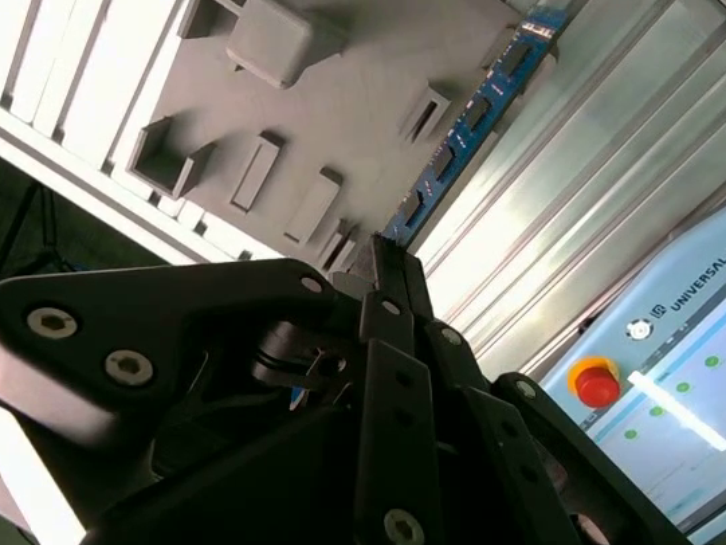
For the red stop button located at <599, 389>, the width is 29 millimetres.
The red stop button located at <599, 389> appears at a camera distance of 376 millimetres.
